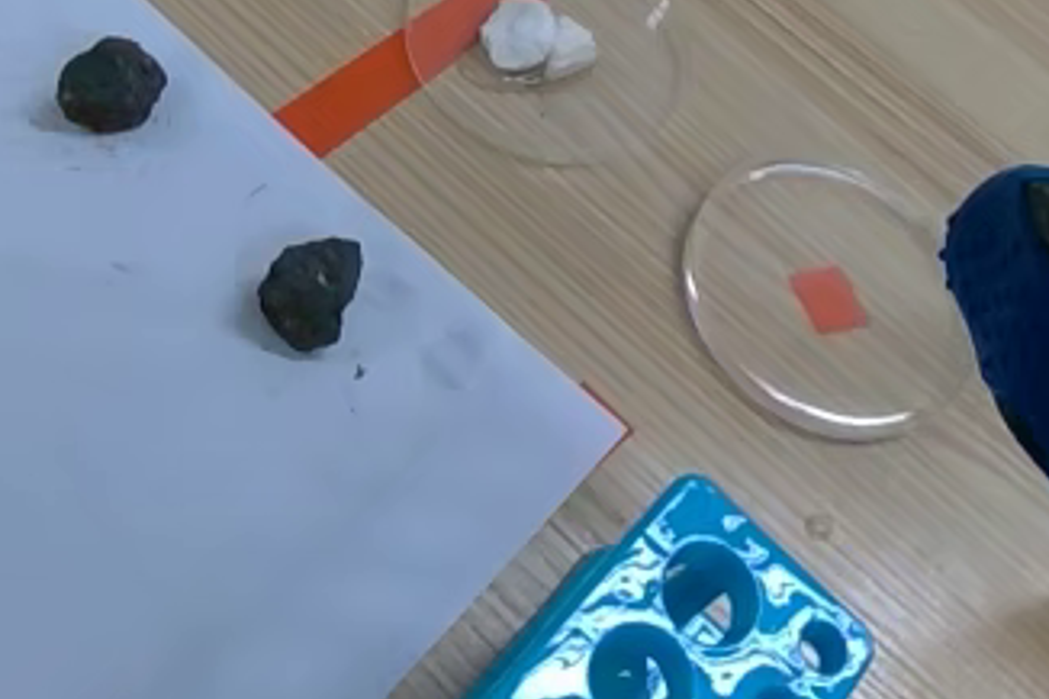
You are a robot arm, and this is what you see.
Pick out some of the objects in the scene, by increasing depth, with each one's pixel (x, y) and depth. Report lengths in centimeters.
black rock: [307, 291]; 31.5 cm
black rock: [114, 85]; 33.3 cm
clear petri dish: [822, 294]; 38.0 cm
orange tape strip: [828, 297]; 38.0 cm
white stone: [574, 49]; 39.4 cm

